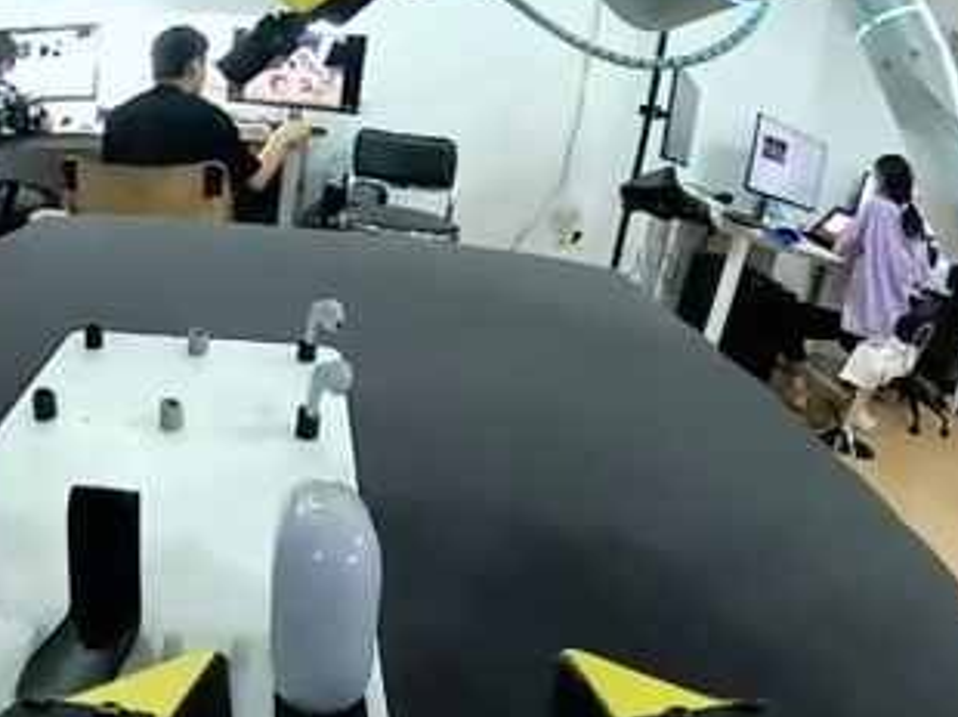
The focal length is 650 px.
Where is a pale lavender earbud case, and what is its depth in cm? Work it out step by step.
Position in the image: (326, 582)
Opposite edges: (270, 599), (378, 599)
Span in the image = 378 - 270 = 108 px
True span ≈ 2.2 cm
Distance = focal length * true span / span in the image = 650 * 2.2 / 108 = 13.2 cm
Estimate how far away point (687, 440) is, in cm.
35.1
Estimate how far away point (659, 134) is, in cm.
237.3
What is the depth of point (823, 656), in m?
0.200
